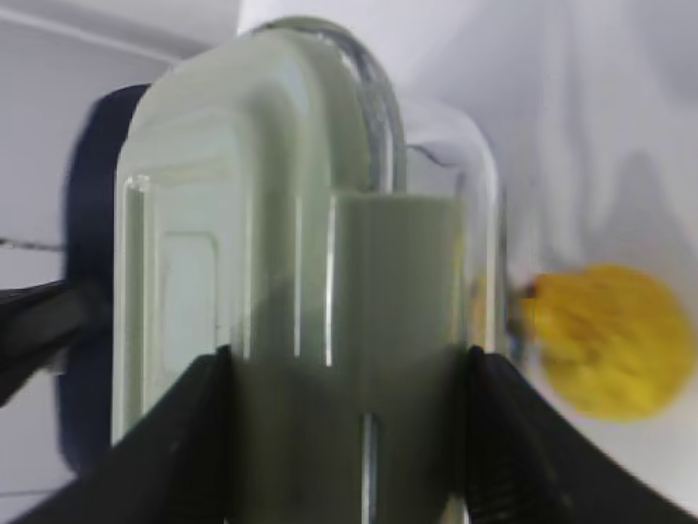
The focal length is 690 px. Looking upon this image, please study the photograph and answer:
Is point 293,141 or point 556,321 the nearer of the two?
point 293,141

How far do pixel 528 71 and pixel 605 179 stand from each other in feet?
0.321

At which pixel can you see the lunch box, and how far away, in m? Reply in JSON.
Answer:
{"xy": [280, 220], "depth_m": 0.110}

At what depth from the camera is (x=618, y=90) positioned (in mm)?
384

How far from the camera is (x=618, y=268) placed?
336 mm

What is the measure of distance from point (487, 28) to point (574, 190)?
143 mm

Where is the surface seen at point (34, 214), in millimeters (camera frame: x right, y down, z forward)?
(-520, -78, 1151)

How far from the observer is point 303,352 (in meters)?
0.107

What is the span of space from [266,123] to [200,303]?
0.133 feet

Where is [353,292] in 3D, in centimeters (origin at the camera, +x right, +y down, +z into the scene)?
(0.1, 0.5, 10.3)

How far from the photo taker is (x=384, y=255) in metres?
0.104

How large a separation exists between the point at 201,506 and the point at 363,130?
5.9 centimetres

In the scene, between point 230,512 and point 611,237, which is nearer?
point 230,512

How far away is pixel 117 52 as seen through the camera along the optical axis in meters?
1.218

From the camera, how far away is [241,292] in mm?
114

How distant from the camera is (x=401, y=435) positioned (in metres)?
0.105

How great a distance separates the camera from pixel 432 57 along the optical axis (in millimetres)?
520

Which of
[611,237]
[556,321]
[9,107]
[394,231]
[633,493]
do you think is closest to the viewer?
[633,493]
